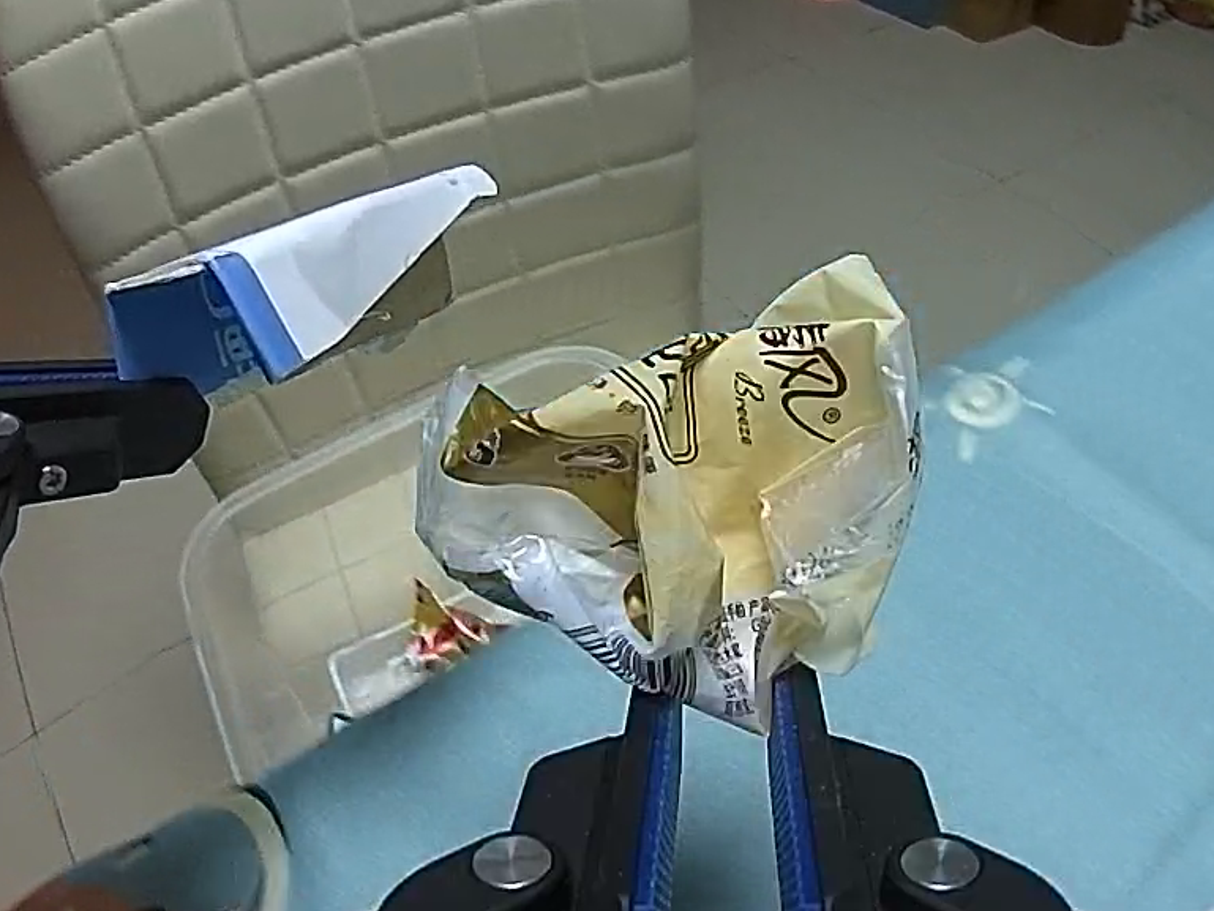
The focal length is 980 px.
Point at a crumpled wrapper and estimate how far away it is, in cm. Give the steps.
Pixel: (693, 494)
Edges: (485, 588), (921, 459)
Span in the image = sqrt((921 - 485)^2 + (588 - 459)^2) = 455 px
Actual span ≈ 5.4 cm
Depth = focal length * actual span / span in the image = 980 * 5.4 / 455 = 11.6 cm
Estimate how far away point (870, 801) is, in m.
0.087
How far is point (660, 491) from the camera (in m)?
0.106
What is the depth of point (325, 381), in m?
0.595
